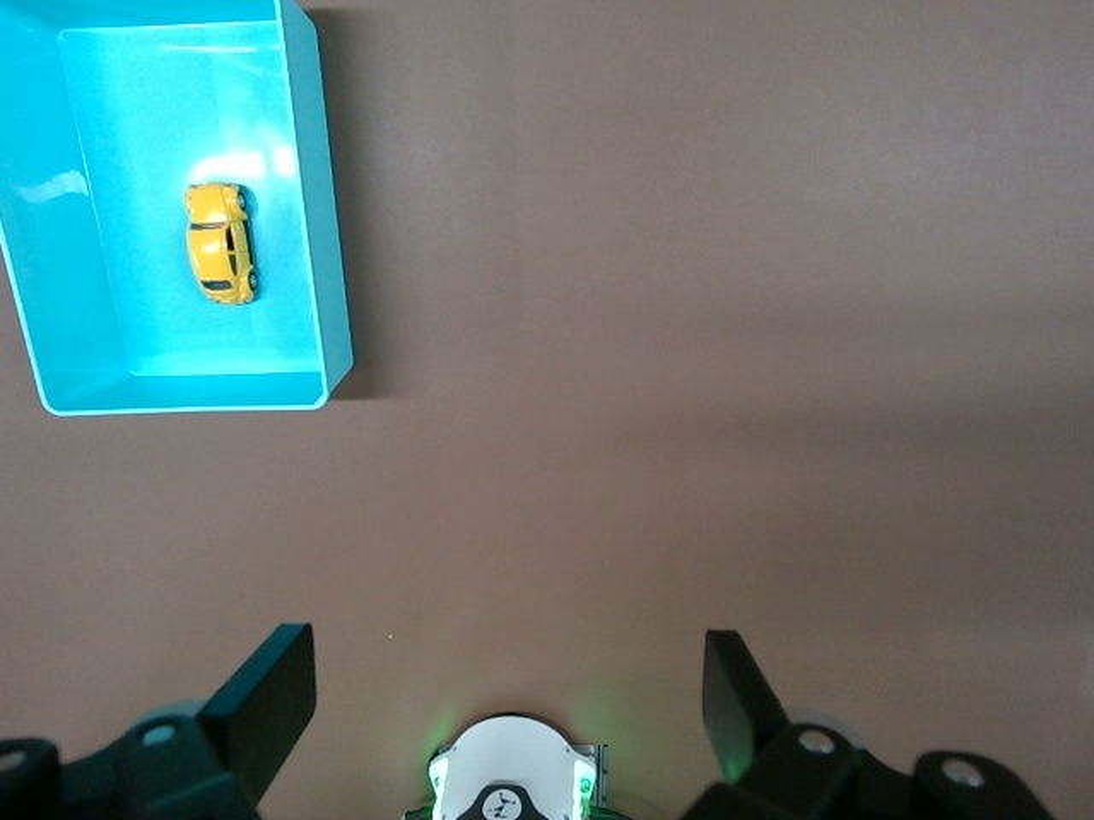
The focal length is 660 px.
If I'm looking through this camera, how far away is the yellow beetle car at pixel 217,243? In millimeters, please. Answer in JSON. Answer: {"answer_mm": 569}
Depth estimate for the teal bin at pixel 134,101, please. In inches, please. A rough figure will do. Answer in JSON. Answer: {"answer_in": 22}
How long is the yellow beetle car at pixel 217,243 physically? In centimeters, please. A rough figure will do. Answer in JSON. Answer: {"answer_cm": 10}
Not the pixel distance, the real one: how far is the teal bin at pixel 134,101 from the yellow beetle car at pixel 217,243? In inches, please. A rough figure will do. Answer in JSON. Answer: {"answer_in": 6}
